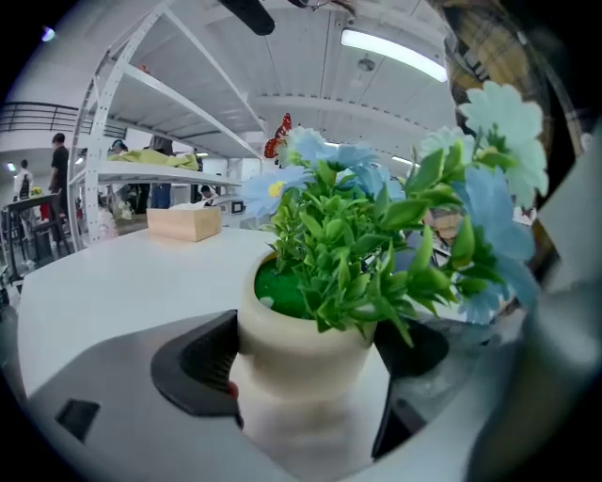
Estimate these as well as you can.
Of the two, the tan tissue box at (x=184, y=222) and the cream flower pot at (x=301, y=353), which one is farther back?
The tan tissue box.
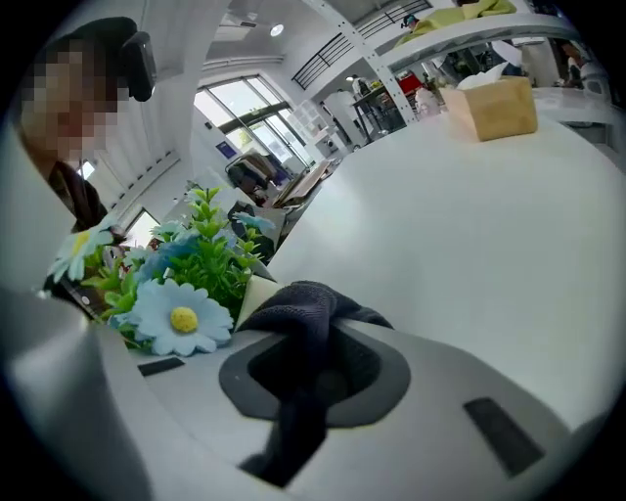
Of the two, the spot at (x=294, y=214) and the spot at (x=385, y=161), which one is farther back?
The spot at (x=294, y=214).
